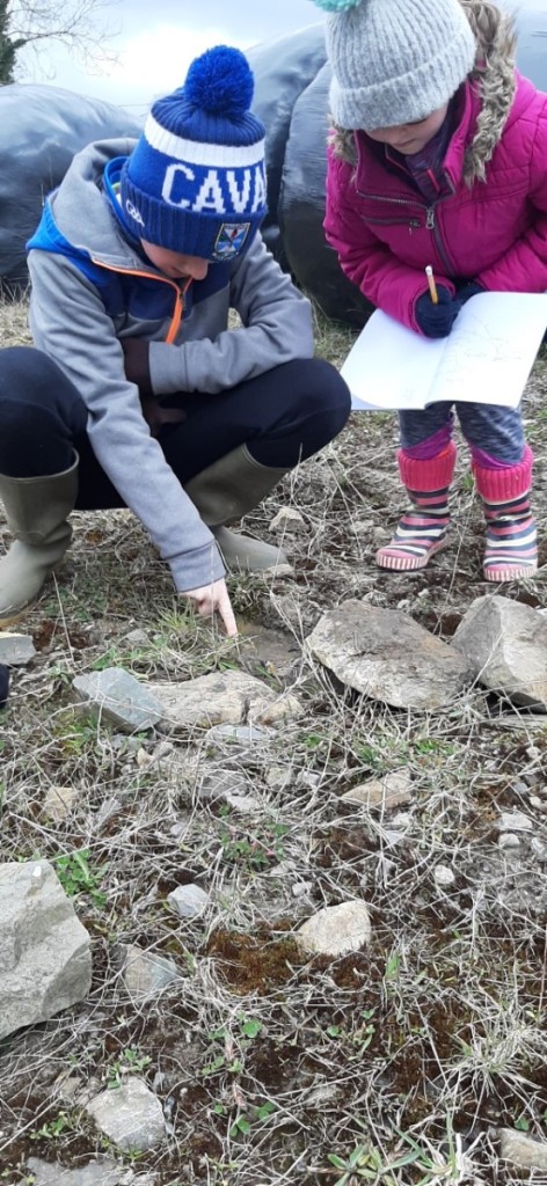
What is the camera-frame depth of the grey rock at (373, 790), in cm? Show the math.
Edges: (342, 801), (410, 779)
Real size parallel to the image plane ≈ 10.7 cm
Size in pixels = √((410 − 342)² + (801 − 779)²) = 71 px
Focal length ≈ 990 px
Depth = focal length × real size ÷ size in pixels = 990 × 10.7 ÷ 71 = 149.2 cm
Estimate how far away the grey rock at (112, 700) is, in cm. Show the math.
Edges: (81, 675), (153, 729)
Real size parallel to the image plane ≈ 14.8 cm
Size in pixels = √((153 − 81)² + (729 − 675)²) = 90 px
Depth = focal length × real size ÷ size in pixels = 990 × 14.8 ÷ 90 = 162.8 cm
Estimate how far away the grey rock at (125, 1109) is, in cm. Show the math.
Edges: (111, 1088), (147, 1151)
Real size parallel to the image plane ≈ 7.8 cm
Size in pixels = √((147 − 111)² + (1151 − 1088)²) = 73 px
Depth = focal length × real size ÷ size in pixels = 990 × 7.8 ÷ 73 = 105.8 cm
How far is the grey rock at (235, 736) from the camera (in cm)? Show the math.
Edges: (206, 734), (272, 735)
Real size parallel to the image plane ≈ 10.8 cm
Size in pixels = √((272 − 206)² + (735 − 734)²) = 66 px
Depth = focal length × real size ÷ size in pixels = 990 × 10.8 ÷ 66 = 162.0 cm
